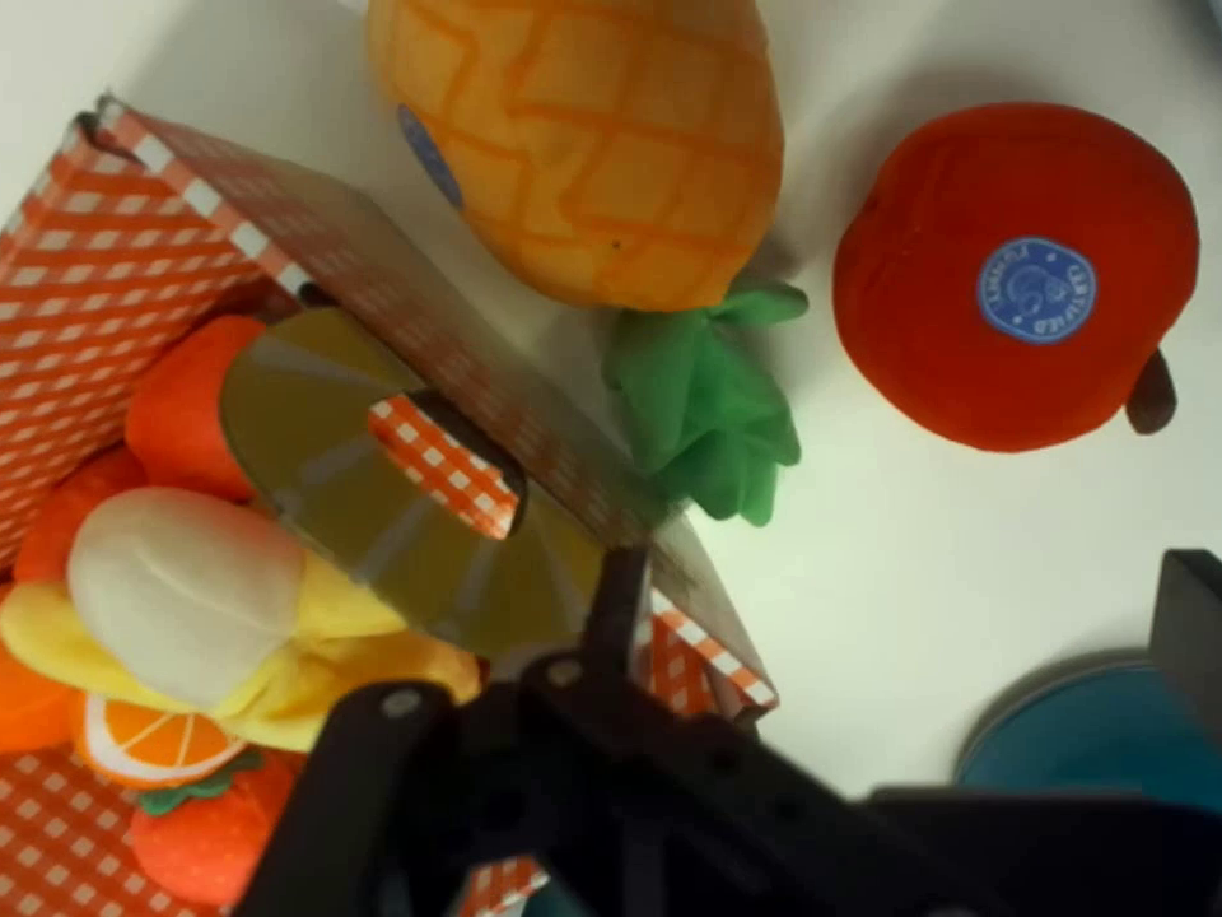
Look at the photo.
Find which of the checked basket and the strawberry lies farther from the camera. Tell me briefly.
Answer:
The more distant is the strawberry.
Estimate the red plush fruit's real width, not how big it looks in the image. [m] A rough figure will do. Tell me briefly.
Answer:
That'd be about 0.07 meters.
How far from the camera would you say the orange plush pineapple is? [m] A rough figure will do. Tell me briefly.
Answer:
I'd estimate 0.18 meters.
